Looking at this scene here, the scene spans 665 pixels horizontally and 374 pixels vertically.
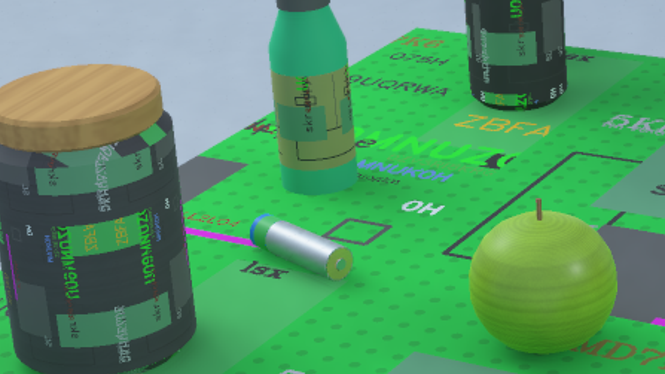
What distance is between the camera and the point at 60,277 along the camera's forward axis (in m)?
0.924

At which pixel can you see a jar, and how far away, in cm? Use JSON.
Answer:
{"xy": [513, 2], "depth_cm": 120.0}

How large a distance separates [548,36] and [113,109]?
386 mm

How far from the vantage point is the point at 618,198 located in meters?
1.095

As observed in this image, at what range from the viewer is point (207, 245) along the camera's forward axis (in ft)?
3.561

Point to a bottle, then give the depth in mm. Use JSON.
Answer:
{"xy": [311, 90], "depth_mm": 1113}

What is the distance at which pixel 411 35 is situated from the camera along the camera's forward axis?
1.388 metres

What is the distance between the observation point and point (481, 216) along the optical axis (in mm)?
1088

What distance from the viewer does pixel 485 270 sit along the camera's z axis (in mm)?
915

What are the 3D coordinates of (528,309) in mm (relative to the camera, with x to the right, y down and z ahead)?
(88, 55, 902)

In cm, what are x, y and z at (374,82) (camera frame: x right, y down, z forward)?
(2.7, -6.7, 130.3)

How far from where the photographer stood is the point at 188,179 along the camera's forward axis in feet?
3.855

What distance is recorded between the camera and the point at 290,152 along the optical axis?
3.714ft

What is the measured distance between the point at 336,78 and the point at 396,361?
22.6 centimetres
